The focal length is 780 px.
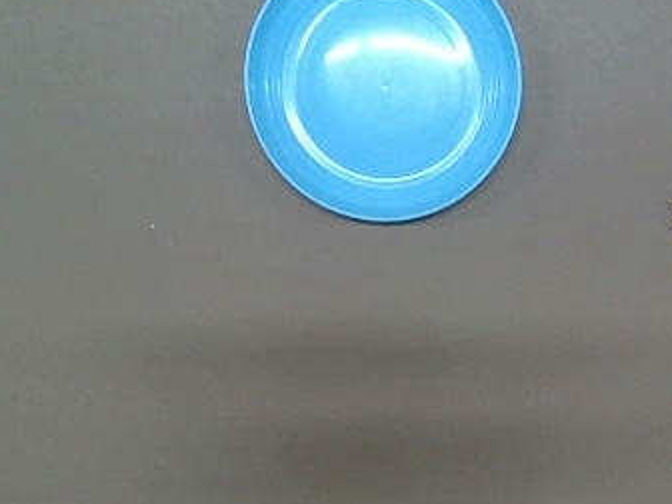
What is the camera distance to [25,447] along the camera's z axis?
2.142 ft

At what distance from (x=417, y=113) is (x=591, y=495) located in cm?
34.1

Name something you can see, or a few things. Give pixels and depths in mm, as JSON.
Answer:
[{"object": "blue plate", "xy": [383, 77], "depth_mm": 579}]

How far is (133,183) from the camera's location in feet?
2.017

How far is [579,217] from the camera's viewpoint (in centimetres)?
58.4

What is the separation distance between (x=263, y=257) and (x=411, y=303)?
12.0 cm

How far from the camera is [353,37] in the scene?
1.892 feet

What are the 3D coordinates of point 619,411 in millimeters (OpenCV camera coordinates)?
(230, 129, 601)

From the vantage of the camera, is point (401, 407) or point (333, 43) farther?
point (401, 407)

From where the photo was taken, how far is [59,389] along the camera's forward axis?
0.643 m

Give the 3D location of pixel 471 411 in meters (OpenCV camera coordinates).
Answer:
(0.109, 0.128, 0.613)

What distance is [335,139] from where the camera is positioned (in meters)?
0.588

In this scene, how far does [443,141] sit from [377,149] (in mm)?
50

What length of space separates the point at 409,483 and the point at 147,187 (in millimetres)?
311

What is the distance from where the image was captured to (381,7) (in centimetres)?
57.2

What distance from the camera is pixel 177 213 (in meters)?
0.615

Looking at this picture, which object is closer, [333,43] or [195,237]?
[333,43]
